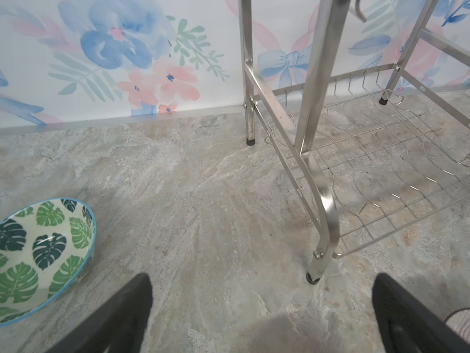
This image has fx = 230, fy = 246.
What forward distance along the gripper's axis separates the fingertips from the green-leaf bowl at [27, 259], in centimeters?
Close to 13.3 centimeters.

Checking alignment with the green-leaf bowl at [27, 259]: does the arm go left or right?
It's left for the green-leaf bowl at [27, 259].

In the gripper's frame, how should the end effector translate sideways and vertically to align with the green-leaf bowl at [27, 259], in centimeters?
Move 28.1 centimeters to the left and 14.1 centimeters down.

